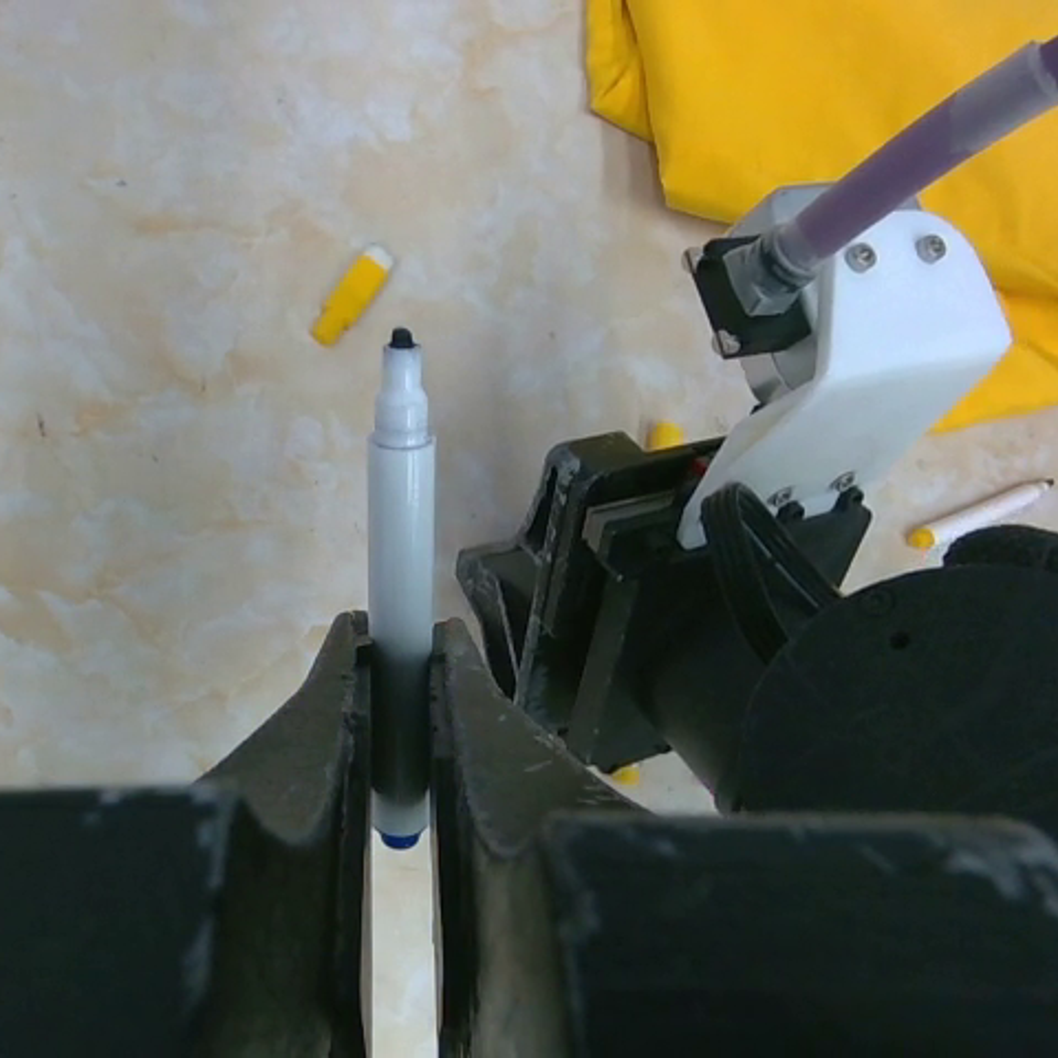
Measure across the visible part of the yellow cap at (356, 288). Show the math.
Actual size ≈ 4.2 cm
Edges: (318, 340), (385, 250)
Size in pixels = √((385 − 318)² + (340 − 250)²) = 112 px
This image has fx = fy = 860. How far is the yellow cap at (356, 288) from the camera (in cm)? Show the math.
Distance = focal length × actual size ÷ size in pixels = 860 × 4.2 ÷ 112 = 32.2 cm
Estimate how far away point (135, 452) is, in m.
0.30
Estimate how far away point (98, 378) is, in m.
0.30
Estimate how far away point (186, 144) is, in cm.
31.0
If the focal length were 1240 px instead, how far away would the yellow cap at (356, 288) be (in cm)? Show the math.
Distance = focal length × actual size ÷ size in pixels = 1240 × 4.2 ÷ 112 = 46.5 cm
